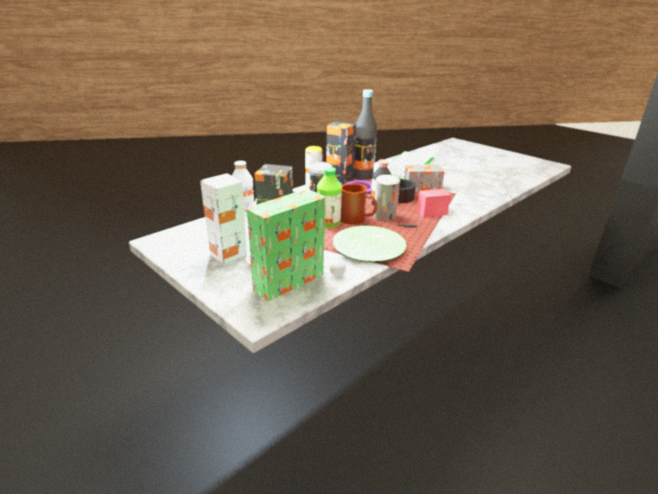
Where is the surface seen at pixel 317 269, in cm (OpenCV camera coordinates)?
(-2.7, 5.2, 105.0)

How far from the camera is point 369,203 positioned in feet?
4.757

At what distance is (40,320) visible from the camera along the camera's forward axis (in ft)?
6.156

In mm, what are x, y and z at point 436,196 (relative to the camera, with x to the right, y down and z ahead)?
(315, -148, 1342)

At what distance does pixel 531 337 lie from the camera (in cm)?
184.2

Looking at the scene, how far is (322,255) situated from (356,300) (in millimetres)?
1028

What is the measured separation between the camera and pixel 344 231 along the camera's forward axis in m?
1.240

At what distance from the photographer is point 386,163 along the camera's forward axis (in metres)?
1.378

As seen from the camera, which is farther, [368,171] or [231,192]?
[368,171]

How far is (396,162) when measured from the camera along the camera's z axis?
1.773 meters

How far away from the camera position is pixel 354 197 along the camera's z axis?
127.1cm

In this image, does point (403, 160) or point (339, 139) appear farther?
point (403, 160)

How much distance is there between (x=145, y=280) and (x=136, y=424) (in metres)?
0.864

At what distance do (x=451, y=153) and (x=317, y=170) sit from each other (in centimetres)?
80.2

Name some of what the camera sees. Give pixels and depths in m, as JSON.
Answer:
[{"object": "bottle", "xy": [365, 141], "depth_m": 1.566}, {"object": "box", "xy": [341, 150], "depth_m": 1.524}, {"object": "mug", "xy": [354, 204], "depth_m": 1.282}, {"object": "block", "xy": [433, 202], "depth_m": 1.350}]

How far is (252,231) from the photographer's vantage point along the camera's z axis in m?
0.930

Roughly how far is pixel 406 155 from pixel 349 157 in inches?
15.83

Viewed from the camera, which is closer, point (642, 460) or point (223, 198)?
point (223, 198)
